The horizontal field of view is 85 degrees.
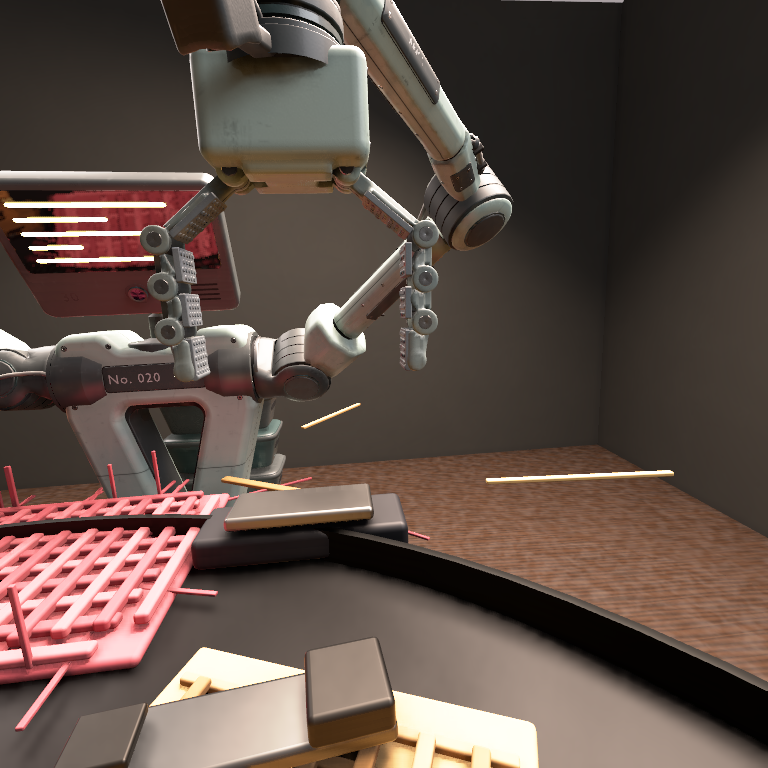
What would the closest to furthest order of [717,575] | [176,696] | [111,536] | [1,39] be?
[176,696] → [111,536] → [717,575] → [1,39]

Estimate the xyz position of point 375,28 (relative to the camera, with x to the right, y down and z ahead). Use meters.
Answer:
(-0.005, -0.228, 0.269)

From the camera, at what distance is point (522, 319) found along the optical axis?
2.641 meters

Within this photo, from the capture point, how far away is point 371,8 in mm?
259

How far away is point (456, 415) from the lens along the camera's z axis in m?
2.717

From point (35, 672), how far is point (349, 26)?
1.605 ft

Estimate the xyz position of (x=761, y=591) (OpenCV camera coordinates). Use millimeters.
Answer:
(1268, 697, 1413)

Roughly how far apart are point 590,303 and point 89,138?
3.009 m

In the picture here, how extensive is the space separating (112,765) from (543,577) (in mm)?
1591

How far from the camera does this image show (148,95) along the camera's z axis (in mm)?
2219

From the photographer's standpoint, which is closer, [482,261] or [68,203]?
[68,203]

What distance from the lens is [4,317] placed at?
7.710 ft

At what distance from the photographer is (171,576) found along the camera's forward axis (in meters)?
0.385

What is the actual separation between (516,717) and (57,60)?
318.0 centimetres

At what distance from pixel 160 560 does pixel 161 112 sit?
2621 mm

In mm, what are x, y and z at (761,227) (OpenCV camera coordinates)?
(1490, -618, 1660)

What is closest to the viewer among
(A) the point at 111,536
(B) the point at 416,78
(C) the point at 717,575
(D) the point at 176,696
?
(D) the point at 176,696

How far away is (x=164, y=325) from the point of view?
22.7 centimetres

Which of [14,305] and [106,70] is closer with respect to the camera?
[106,70]

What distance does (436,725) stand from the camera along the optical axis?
0.821 ft

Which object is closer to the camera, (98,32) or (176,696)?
(176,696)

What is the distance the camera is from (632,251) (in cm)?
239.8

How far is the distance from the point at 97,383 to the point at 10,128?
2.558m
